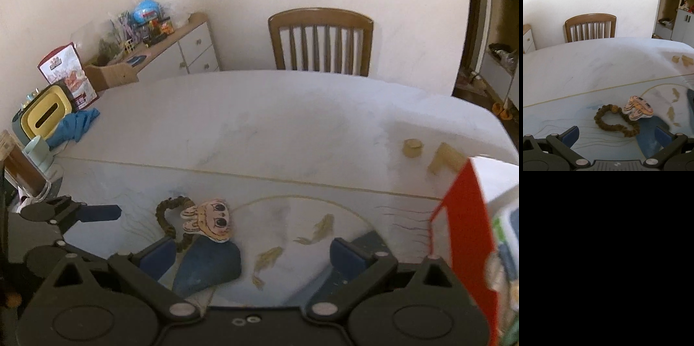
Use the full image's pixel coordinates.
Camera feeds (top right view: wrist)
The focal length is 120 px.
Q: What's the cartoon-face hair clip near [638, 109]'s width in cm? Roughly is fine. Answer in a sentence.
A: The real-world width of the cartoon-face hair clip near [638, 109] is close to 4 centimetres.
